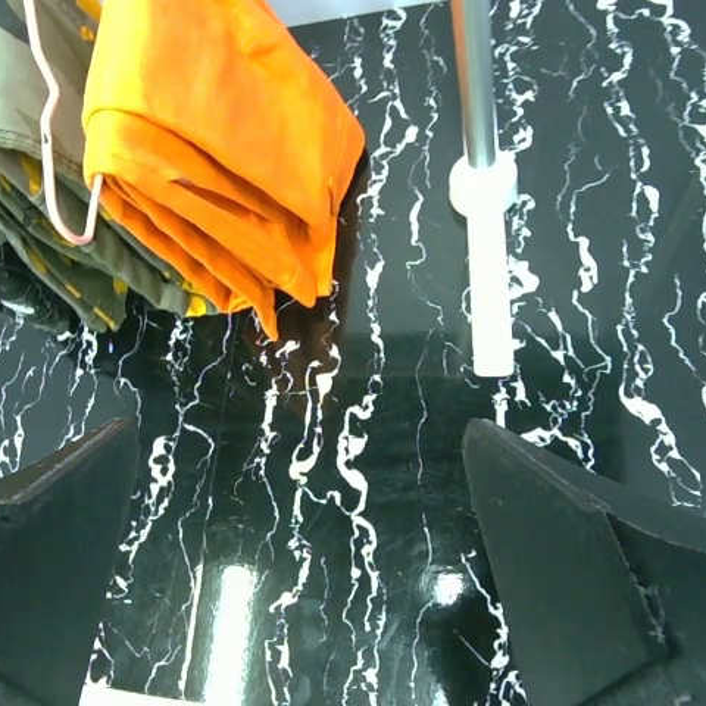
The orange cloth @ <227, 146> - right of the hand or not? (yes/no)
no
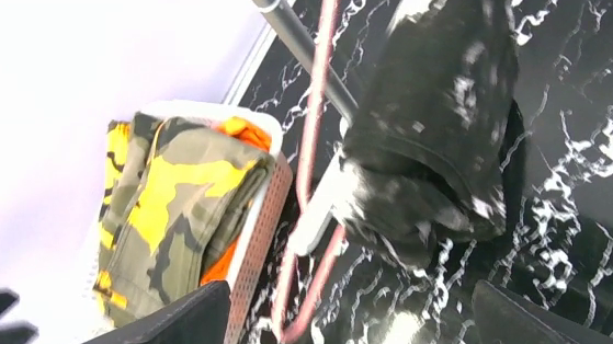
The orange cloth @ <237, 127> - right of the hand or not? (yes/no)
no
